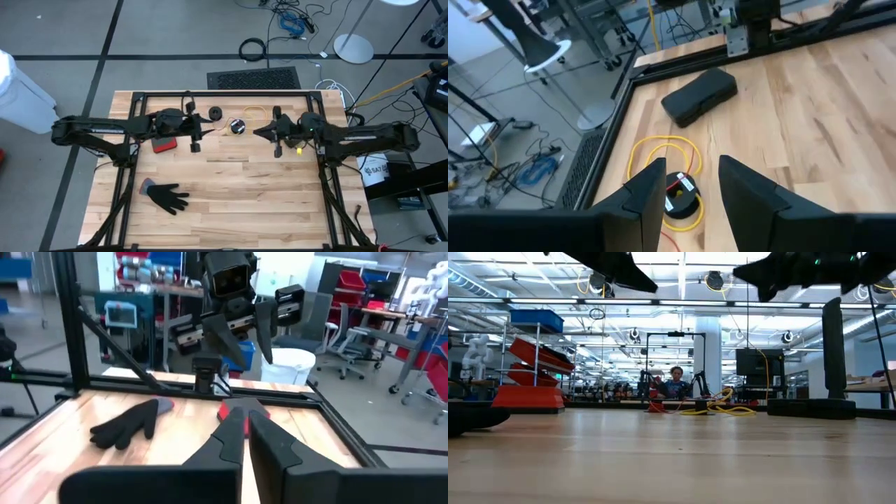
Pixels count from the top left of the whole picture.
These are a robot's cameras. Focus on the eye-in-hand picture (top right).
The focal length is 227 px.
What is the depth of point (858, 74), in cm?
41.6
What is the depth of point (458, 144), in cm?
236.6
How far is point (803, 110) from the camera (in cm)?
40.8
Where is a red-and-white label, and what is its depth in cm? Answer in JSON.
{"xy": [687, 183], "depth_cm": 35.6}
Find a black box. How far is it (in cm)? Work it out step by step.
Location: (700, 94)
Opposite edges: (669, 115), (730, 76)
Size in pixels = √((730 − 669)² + (115 − 76)²) = 72 px
Physical size ≈ 16.0 cm
Distance from the camera = focal length × physical size ÷ size in pixels = 227 × 16.0 ÷ 72 = 50.4 cm
